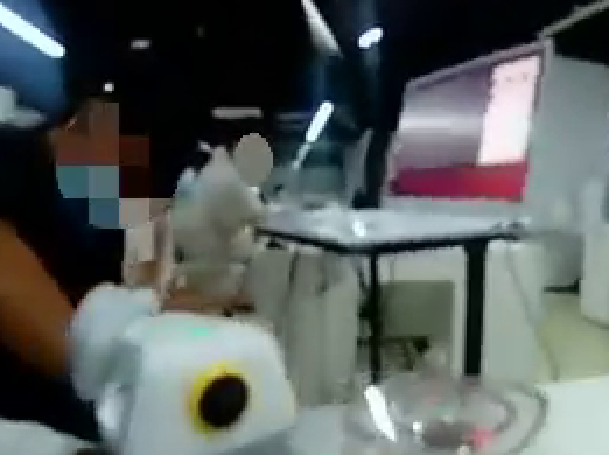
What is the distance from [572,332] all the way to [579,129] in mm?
2296

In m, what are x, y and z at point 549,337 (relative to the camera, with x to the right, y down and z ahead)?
(1.630, 0.730, 2.926)

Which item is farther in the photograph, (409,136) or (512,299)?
(512,299)

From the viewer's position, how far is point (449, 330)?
1.944 m

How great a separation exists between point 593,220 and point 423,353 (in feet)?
7.389

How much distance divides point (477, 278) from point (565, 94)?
4383 millimetres

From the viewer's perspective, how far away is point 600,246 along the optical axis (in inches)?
123.54

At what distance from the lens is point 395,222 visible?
585 millimetres

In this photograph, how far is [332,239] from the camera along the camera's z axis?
1.618ft

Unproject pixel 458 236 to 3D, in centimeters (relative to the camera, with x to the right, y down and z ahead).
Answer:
(16.9, 0.9, 52.0)

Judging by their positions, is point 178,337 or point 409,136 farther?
point 409,136

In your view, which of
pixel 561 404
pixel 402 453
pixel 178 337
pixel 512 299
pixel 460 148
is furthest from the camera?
pixel 512 299

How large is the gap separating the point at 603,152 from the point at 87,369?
199.86 inches

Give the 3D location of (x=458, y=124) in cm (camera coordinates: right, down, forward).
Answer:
(22.6, -16.0, 70.6)

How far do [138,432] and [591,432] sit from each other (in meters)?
0.394

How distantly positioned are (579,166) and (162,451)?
490.2 centimetres

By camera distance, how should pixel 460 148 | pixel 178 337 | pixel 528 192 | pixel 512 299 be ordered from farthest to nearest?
pixel 512 299, pixel 460 148, pixel 528 192, pixel 178 337

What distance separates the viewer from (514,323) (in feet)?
6.149

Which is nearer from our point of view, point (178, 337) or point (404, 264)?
point (178, 337)

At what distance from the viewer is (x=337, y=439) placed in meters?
0.404

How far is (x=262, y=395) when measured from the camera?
18.3 cm

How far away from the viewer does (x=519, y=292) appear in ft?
6.107

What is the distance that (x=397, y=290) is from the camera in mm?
2059
